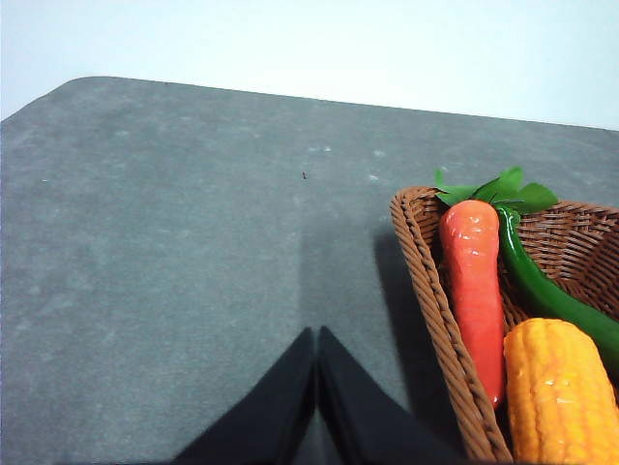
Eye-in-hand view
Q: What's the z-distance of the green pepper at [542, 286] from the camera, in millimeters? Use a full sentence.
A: In camera coordinates, the green pepper at [542, 286] has a depth of 299 millimeters.
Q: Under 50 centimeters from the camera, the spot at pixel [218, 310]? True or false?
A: true
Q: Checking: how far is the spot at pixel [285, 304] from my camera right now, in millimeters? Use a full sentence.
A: The spot at pixel [285, 304] has a depth from the camera of 309 millimeters.
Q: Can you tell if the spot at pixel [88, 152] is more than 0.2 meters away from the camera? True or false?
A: true
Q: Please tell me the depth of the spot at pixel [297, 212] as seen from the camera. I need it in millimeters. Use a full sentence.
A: The z-distance from the camera to the spot at pixel [297, 212] is 415 millimeters.
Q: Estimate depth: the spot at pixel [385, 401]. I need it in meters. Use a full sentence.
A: The spot at pixel [385, 401] lies at roughly 0.085 meters from the camera.
